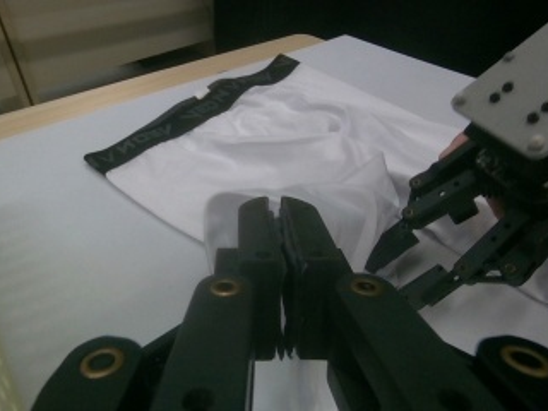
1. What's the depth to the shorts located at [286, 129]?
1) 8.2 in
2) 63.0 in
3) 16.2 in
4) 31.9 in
3) 16.2 in
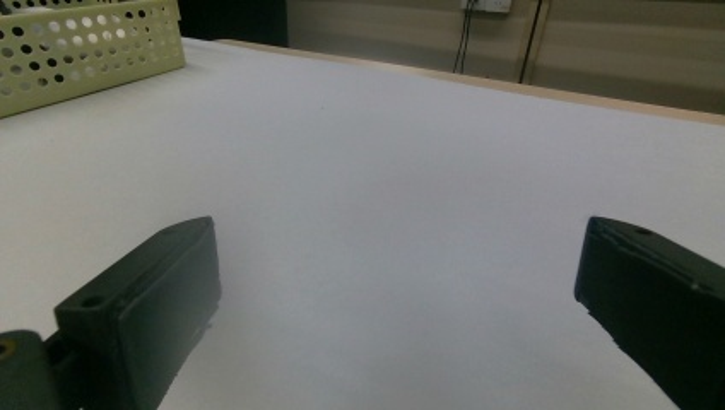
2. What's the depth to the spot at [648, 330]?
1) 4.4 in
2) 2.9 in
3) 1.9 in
2) 2.9 in
